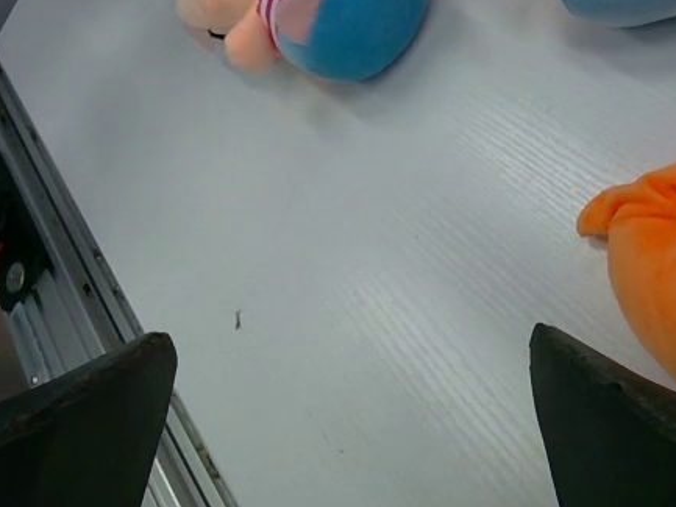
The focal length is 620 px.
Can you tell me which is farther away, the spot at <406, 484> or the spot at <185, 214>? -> the spot at <185, 214>
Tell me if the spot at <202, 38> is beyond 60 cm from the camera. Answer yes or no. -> no
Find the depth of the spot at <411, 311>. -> roughly 32.5 cm
